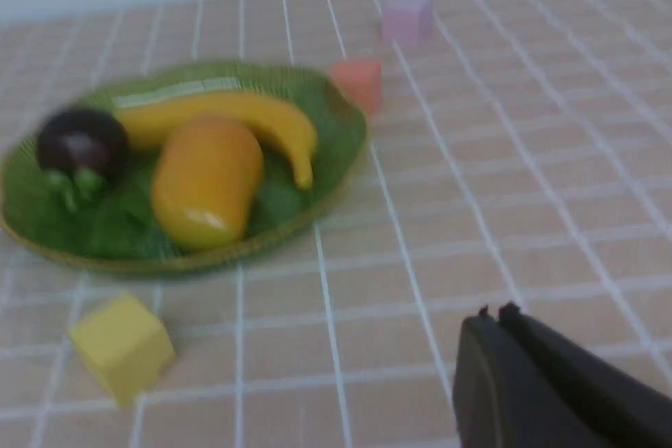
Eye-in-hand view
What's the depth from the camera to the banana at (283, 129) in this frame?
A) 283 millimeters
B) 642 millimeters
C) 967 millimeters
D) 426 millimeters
D
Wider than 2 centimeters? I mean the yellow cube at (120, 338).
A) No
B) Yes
B
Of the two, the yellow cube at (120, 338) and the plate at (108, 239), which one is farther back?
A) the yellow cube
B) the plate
B
